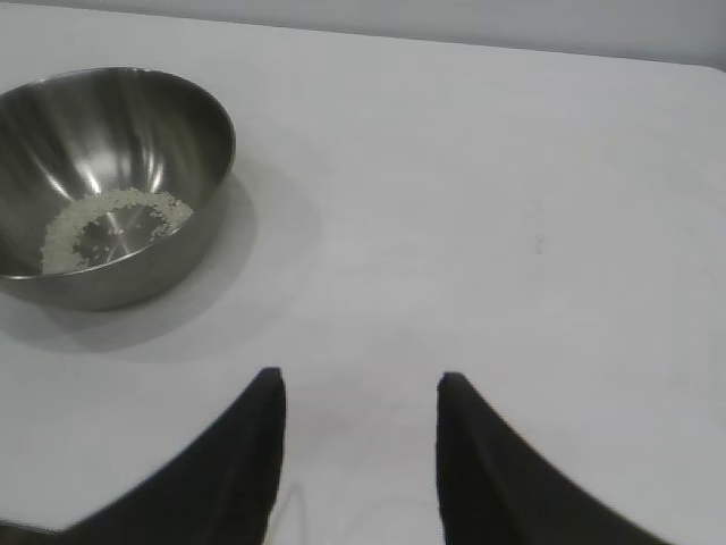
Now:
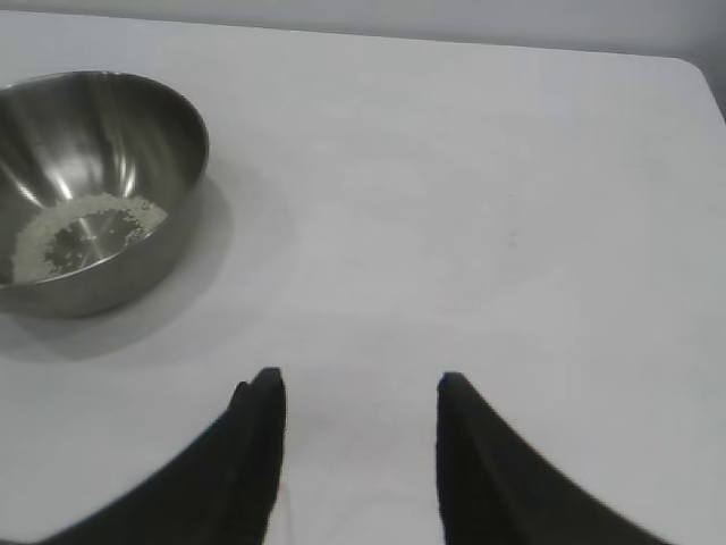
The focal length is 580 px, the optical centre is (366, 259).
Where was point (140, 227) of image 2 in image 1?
[166, 223]
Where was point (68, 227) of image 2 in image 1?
[96, 221]
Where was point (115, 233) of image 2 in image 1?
[141, 228]
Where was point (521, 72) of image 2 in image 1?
[550, 76]
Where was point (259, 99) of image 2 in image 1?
[286, 98]
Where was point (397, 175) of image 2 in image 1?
[421, 177]
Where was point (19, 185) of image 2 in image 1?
[50, 178]
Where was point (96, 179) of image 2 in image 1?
[125, 174]
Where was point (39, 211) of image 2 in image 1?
[68, 204]
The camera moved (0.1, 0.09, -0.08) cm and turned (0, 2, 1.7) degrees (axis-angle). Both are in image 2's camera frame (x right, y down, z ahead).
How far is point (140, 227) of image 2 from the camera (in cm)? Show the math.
Match in image 1: (166, 223)
Lens distortion: small
Without the rotation = (166, 223) rotated by (0, -2, -1.7) degrees = (142, 229)
Parallax in x = 142 - 140 = 2 px, too small to triangulate
Depth: about 41.7 cm
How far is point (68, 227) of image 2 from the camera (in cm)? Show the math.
Match in image 1: (96, 221)
Lens distortion: small
Without the rotation = (96, 221) rotated by (0, -2, -1.7) degrees = (70, 229)
Parallax in x = 70 - 68 = 2 px, too small to triangulate
Depth: about 41.5 cm
